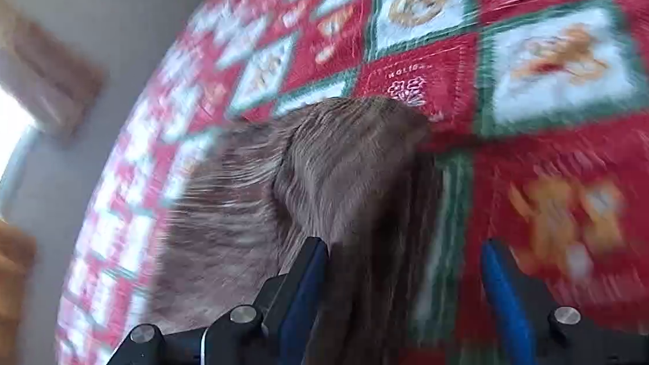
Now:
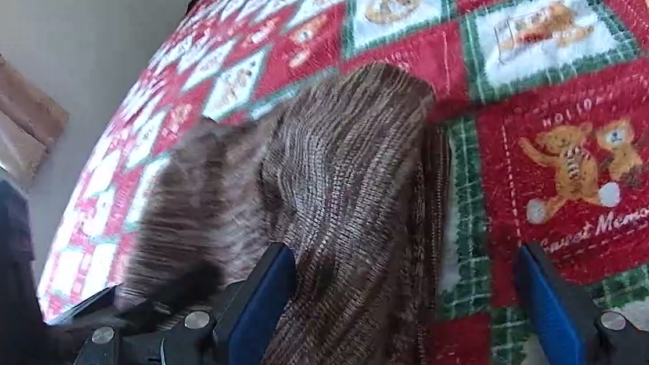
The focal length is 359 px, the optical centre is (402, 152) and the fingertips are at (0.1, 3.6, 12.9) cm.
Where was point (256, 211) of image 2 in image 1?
[269, 220]
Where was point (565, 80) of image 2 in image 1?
[567, 126]
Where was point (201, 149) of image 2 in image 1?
[229, 148]
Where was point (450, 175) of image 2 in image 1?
[438, 211]
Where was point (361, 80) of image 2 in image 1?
[363, 112]
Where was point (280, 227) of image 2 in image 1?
[289, 239]
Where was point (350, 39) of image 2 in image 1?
[372, 40]
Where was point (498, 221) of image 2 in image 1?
[473, 264]
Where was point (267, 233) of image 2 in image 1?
[277, 242]
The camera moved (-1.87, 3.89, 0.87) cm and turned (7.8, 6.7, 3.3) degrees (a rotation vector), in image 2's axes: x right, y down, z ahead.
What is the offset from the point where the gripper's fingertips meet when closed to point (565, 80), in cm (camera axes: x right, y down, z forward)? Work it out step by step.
Same point in image 1: (567, 126)
Lens distortion: large, but it mostly cancels out here
Without the rotation = (567, 126) rotated by (-7.8, -6.7, -3.3) degrees = (518, 167)
Parallax in y = 167 − 80 = 87 px
Pixels from centre = 167 − 152 = 15 px
Depth = (focal length × move down − pixels from centre × move ahead) / parallax = (359 × 3.89 − 15 × 0.87) / 87 = (1396.51 − 13.05) / 87 = 1383.46 / 87 = 15.9 cm
Right of the camera ≈ 8.0 cm
Down from the camera ≈ -3.5 cm
From the fingertips = (right, down, depth) − fingertips = (8.0, -3.5, 15.9) − (0.1, 3.6, 12.9) = (7.9, -7.1, 3.0) cm
Between the fingers? no
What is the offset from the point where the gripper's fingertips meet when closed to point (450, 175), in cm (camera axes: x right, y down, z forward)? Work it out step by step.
Same point in image 1: (438, 211)
Lens distortion: small
Without the rotation = (438, 211) rotated by (-7.8, -6.7, -3.3) degrees = (401, 261)
Parallax in y = 261 − 175 = 86 px
Pixels from centre = 261 − 152 = 109 px
Depth = (focal length × move down − pixels from centre × move ahead) / parallax = (359 × 3.89 − 109 × 0.87) / 86 = (1396.51 − 94.83) / 86 = 1301.68 / 86 = 15.1 cm
Right of the camera = (x − centre x) × depth / focal length = (450 − 402) × 15.1 / 359 = 2.0 cm
Down from the camera = (y − centre y) × depth / focal length = (175 − 152) × 15.1 / 359 = 1.0 cm
From the fingertips = (right, down, depth) − fingertips = (2.0, 1.0, 15.1) − (0.1, 3.6, 12.9) = (1.9, -2.6, 2.2) cm
Between the fingers? no
